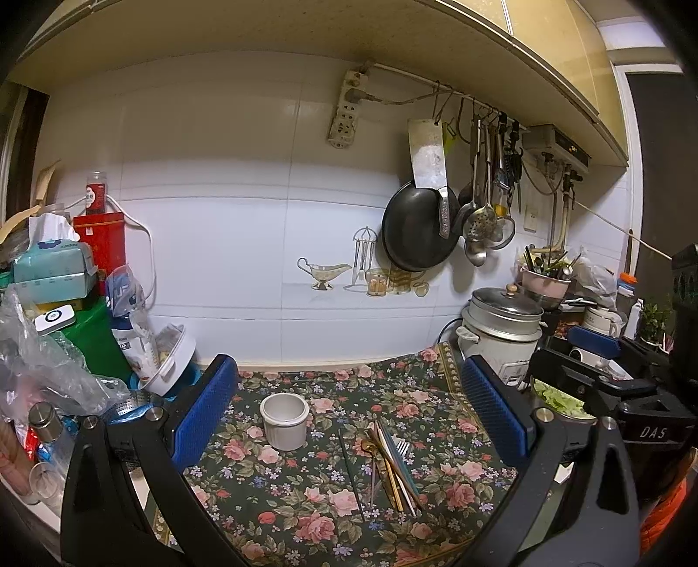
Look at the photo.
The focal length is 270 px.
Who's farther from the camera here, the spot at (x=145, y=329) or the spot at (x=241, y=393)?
the spot at (x=241, y=393)
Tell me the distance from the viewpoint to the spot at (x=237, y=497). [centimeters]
roughly 30.8 centimetres
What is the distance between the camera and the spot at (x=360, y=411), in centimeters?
roughly 58.4 centimetres
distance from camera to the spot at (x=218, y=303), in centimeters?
roughly 59.5 centimetres
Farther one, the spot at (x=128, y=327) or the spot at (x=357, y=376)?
the spot at (x=357, y=376)
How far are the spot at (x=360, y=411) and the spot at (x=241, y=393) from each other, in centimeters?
roughly 29.6 centimetres
